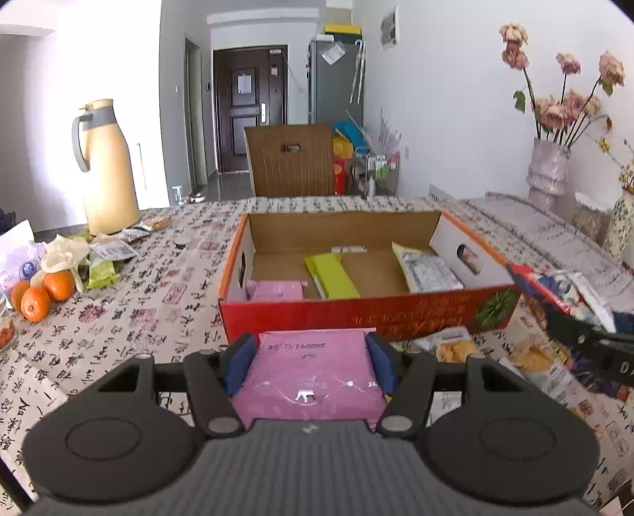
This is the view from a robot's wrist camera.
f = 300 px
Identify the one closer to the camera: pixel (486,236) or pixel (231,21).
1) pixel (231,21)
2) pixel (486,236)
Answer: 2
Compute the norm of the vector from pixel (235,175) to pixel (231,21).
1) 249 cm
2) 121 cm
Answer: 1
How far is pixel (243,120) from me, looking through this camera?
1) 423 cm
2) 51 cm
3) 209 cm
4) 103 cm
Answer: 1
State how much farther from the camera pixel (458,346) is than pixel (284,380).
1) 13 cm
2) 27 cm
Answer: 1
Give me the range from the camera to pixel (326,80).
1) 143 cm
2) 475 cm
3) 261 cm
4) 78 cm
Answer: 3
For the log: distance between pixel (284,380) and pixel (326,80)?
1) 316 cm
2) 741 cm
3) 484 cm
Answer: 1
